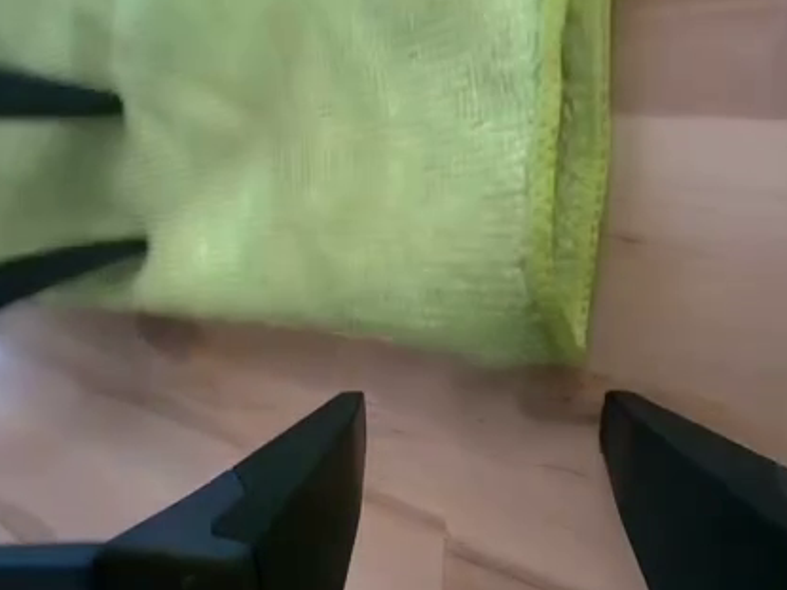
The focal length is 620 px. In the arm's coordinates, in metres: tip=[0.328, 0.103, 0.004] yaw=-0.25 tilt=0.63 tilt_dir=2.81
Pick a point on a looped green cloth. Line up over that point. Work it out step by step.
Looped green cloth: pixel (349, 160)
Going straight down, the gripper lands at: (522, 392)
Gap right in the picture ~ -0.040 m
Gap up in the picture ~ 0.042 m
Picture right, in the arm's axes = (cos(yaw), sin(yaw)) = (cos(-0.25), sin(-0.25)) = (0.969, -0.247)
Picture up, in the arm's axes = (-sin(yaw), cos(yaw)) = (0.247, 0.969)
Move = gap right * picture right + gap up * picture up = -0.040 * (0.969, -0.247) + 0.042 * (0.247, 0.969) = (-0.028, 0.051) m
New position = tip + move = (0.328, 0.103) + (-0.028, 0.051) = (0.300, 0.154) m
Length of the move = sqrt((-0.028)**2 + 0.051**2) = 0.058 m
Lined up to begin with (within 0.02 m)? 0.058 >= 0.02, so no
